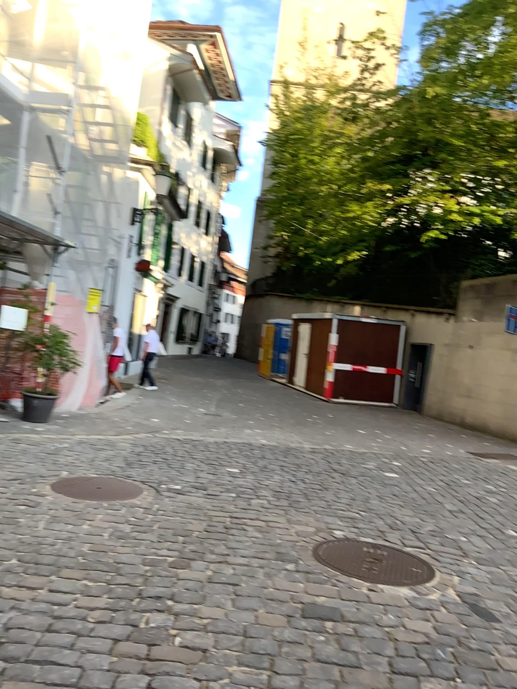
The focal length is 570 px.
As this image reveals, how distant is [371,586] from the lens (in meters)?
3.22

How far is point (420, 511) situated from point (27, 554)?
124 inches

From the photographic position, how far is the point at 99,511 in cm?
399

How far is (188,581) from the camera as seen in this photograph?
3025 millimetres

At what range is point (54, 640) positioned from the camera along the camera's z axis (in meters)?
2.36

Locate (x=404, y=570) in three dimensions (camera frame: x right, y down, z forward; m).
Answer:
(0.87, 1.39, 3.42)

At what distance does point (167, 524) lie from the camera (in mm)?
3869

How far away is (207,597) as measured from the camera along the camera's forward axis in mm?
2859

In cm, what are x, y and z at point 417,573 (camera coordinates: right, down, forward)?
(95, 140, 340)

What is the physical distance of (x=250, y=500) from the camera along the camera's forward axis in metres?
4.64

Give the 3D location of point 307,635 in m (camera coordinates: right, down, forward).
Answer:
(0.22, 1.34, 2.59)

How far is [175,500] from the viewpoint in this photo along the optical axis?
4.41 m

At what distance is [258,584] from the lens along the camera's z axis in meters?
3.08

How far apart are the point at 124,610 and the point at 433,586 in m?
1.76
